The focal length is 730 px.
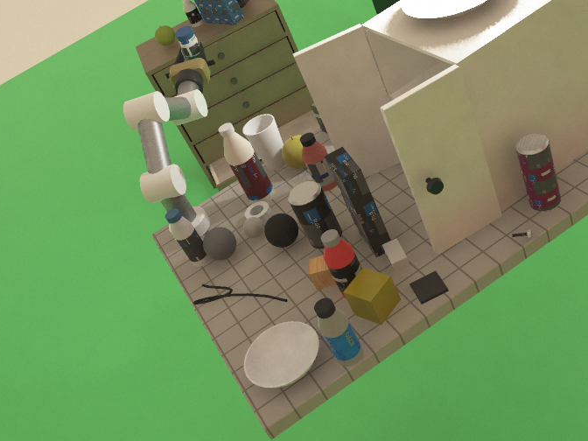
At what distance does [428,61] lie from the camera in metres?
1.408

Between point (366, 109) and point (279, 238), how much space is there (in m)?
0.300

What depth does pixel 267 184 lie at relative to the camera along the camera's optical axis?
1567 mm

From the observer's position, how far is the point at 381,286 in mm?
1175

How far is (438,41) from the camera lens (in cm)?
116.4

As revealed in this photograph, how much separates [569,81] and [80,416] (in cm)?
189.3

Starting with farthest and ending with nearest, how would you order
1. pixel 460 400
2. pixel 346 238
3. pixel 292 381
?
pixel 460 400 > pixel 346 238 > pixel 292 381

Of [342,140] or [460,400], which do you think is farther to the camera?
[460,400]

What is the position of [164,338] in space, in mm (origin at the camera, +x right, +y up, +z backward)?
(-447, -408, -2552)

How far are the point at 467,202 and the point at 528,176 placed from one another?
0.356 ft

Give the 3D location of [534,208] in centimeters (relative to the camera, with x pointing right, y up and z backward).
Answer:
(41.4, 2.0, -124.4)

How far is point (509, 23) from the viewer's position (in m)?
1.122

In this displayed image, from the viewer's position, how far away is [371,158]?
1480 millimetres

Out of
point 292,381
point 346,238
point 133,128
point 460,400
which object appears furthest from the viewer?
point 460,400

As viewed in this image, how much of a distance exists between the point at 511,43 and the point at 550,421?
3.402 feet

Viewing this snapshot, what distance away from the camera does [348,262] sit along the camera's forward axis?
3.978ft

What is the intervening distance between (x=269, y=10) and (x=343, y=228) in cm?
163.7

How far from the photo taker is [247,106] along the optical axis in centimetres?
295.1

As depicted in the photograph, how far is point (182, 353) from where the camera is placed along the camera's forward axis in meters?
2.458

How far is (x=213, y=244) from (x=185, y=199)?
16.0cm

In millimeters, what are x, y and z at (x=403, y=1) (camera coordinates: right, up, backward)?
(191, 382, -1267)

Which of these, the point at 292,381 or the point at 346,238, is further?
the point at 346,238
